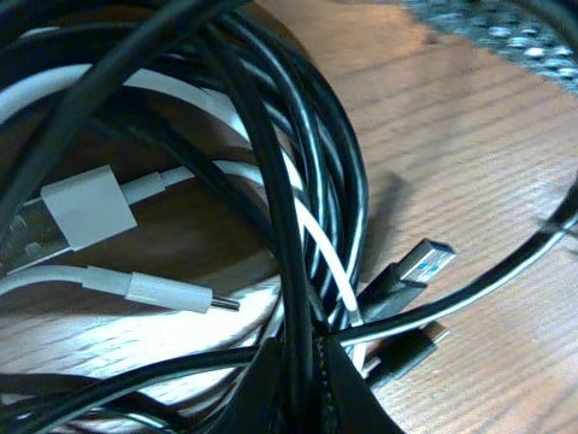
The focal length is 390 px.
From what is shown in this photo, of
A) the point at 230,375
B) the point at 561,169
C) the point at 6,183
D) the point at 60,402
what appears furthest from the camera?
the point at 561,169

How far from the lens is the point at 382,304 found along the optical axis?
0.114m

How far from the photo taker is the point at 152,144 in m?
0.082

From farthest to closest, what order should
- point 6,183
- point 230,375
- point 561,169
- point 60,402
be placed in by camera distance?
point 561,169, point 230,375, point 60,402, point 6,183

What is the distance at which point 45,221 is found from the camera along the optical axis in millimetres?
80

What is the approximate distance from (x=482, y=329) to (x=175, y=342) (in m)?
0.124

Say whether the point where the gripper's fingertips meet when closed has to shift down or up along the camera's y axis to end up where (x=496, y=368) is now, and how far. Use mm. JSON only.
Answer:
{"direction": "down", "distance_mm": 35}

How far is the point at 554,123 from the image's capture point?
0.428ft

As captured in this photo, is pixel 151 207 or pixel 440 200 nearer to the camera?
pixel 151 207

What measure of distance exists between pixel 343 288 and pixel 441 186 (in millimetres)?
48

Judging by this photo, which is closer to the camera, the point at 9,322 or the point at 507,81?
the point at 9,322

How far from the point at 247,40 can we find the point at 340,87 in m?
0.028

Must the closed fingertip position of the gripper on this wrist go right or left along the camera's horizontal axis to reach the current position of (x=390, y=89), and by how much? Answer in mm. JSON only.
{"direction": "right", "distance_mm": 25}

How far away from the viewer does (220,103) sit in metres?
0.081

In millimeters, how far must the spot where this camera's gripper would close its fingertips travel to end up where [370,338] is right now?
24

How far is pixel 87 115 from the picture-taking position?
2.76 inches

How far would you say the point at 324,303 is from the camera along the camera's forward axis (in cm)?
10.5

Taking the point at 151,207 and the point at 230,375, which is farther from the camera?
the point at 230,375

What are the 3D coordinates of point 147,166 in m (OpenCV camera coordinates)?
(-0.031, -0.011, 0.085)

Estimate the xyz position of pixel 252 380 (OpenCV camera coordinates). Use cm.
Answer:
(-0.7, 3.0, 7.1)

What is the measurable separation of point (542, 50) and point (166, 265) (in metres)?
0.107

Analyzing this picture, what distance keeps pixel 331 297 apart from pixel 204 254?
35 mm

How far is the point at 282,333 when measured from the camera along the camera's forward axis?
0.113 meters

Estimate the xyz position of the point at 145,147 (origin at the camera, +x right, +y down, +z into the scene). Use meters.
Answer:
(-0.031, -0.015, 0.084)

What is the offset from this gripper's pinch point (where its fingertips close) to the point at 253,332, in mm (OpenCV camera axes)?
(-11, -1, 18)

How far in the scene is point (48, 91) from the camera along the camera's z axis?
0.228 ft

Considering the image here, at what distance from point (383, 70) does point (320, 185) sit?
3.5 centimetres
